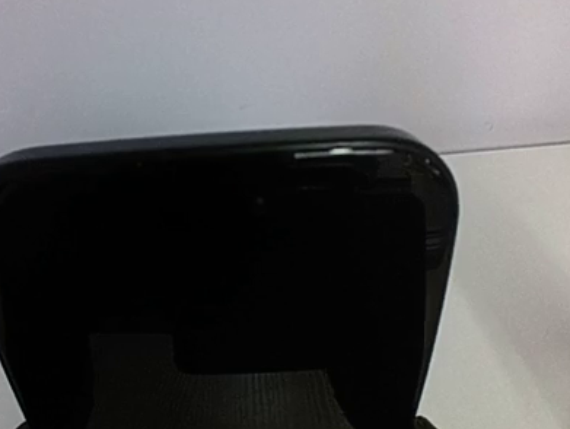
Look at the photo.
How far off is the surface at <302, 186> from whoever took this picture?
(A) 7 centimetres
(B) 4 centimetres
A
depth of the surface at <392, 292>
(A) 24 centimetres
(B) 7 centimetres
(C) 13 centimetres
B
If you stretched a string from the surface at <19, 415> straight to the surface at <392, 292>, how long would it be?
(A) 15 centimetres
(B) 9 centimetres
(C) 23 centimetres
C
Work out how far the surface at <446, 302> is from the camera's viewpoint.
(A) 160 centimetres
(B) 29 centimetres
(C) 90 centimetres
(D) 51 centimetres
B
